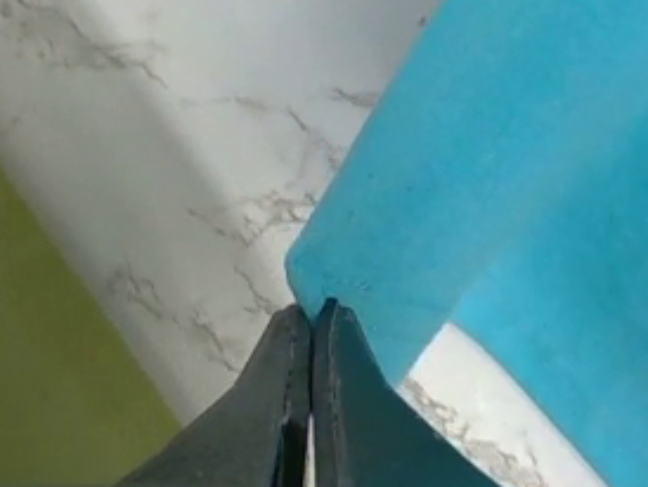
Which one's further back, point (209,303) or point (240,417)?
Answer: Between point (209,303) and point (240,417), the one lying at greater depth is point (209,303).
Point (50,55) vs point (39,469): is the first one farther from the camera?
Answer: yep
How far from the camera would you say point (363,421) is?
Answer: Looking through the camera, point (363,421) is about 97 millimetres away.
